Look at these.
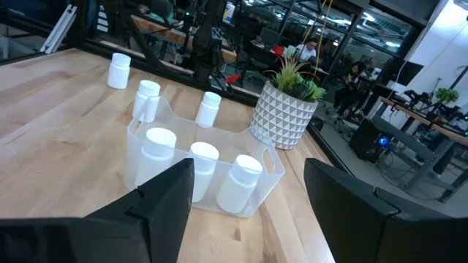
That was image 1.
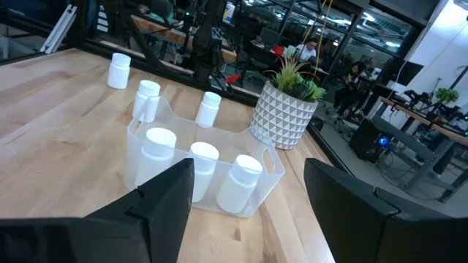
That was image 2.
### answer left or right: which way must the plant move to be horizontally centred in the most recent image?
Left.

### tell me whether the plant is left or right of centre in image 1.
Right.

